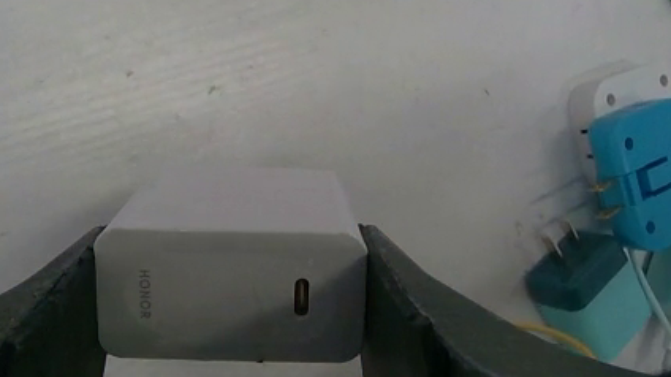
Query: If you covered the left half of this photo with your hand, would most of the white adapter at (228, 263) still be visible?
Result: No
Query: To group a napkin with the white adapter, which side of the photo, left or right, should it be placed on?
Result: Left
